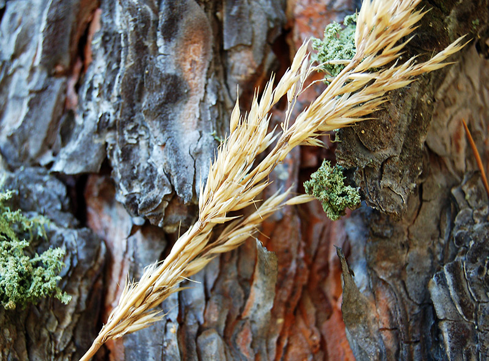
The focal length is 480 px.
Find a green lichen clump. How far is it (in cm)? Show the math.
Position in the image: (337, 44)
Endpoints: (324, 69), (354, 14)
Size in the image = √((354 − 324)² + (69 − 14)²) = 63 px
Physical size ≈ 1.9 cm
Depth = focal length × physical size / size in the image = 480 × 1.9 / 63 = 14.5 cm
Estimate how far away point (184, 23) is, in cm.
15.8
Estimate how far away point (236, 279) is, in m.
0.162
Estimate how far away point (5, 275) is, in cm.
13.8
